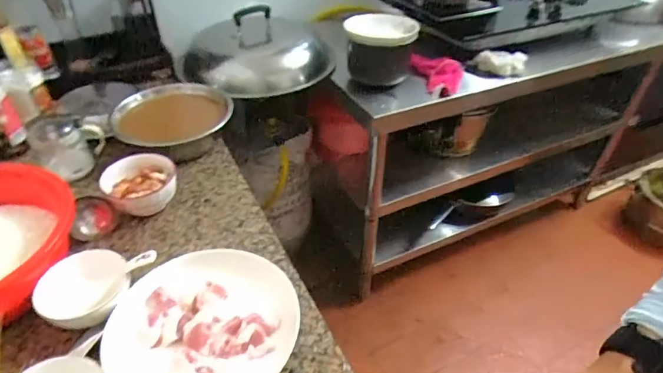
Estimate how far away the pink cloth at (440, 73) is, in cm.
108.4
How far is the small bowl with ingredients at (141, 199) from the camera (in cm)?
71.4
